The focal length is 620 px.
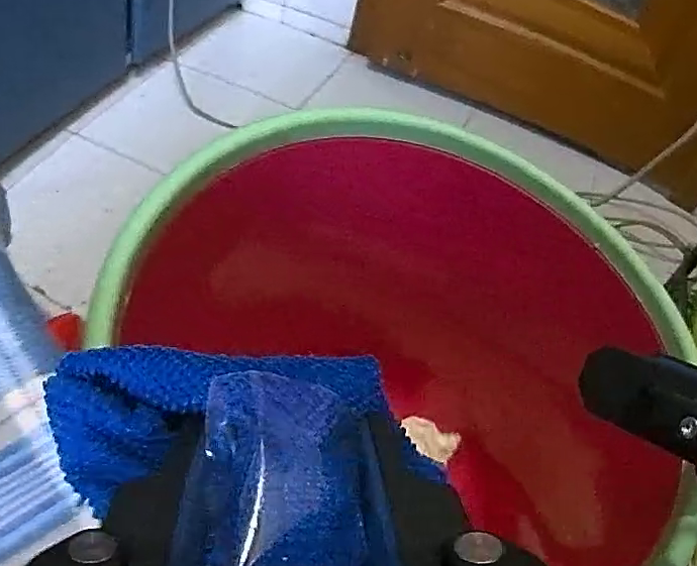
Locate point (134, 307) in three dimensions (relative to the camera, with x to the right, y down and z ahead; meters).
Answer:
(-0.079, 0.009, 0.222)

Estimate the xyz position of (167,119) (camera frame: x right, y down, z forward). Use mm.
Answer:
(-327, -298, 1070)

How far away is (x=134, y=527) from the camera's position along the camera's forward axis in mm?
83

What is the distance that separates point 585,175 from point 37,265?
1049 mm

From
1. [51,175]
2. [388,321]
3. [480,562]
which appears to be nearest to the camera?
[480,562]

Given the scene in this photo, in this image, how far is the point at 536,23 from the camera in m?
1.094

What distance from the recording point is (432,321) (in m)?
0.374

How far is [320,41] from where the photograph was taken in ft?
4.372

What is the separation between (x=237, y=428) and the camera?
0.110 meters

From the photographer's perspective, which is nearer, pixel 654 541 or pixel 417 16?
pixel 654 541

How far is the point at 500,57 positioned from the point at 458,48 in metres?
0.088

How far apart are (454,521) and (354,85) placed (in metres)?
1.244

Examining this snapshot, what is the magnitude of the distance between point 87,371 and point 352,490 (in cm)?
5.8

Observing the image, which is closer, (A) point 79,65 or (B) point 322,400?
(B) point 322,400

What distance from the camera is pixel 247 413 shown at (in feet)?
0.366

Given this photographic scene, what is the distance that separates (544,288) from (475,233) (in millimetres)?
46

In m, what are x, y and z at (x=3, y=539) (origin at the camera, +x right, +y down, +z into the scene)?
(-0.080, 0.061, 0.121)

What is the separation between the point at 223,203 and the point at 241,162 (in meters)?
0.020

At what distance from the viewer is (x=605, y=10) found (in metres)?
1.030

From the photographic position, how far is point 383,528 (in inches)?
3.46

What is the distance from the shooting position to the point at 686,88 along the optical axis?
1.060 metres

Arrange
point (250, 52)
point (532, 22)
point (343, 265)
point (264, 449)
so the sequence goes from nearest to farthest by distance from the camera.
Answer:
1. point (264, 449)
2. point (343, 265)
3. point (532, 22)
4. point (250, 52)

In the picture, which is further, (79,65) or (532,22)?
(532,22)
